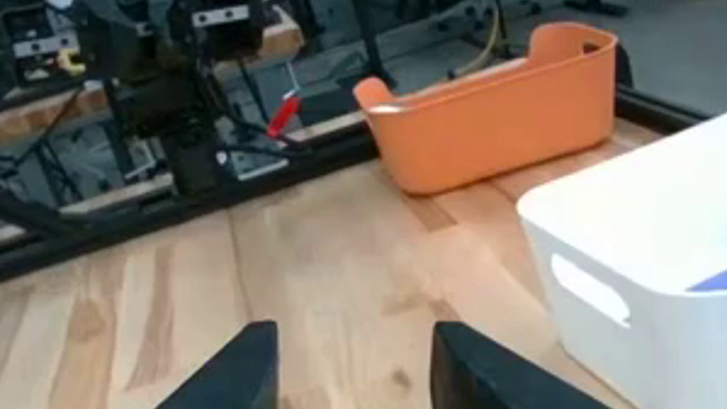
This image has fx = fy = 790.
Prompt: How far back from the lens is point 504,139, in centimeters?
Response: About 62.9 centimeters from the camera.

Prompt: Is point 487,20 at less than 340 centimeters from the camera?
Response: Nope.

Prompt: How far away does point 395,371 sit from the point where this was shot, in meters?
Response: Roughly 0.430 meters.

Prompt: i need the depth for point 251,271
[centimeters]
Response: Roughly 60.3 centimeters.

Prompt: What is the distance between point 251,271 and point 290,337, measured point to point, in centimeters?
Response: Around 12.2 centimeters, point to point.

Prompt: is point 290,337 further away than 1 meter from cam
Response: Nope.

